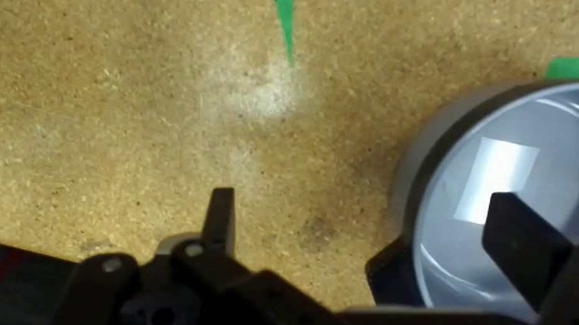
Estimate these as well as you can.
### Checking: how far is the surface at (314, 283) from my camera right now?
24.9 centimetres.

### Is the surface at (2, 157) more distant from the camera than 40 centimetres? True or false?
False.

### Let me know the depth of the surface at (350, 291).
24.9 centimetres.

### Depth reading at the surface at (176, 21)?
21.5 centimetres.

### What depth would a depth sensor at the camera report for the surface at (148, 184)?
23.6 centimetres.

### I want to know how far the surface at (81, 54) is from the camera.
22.0 centimetres.

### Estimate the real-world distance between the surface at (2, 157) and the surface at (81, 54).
7.0 centimetres.

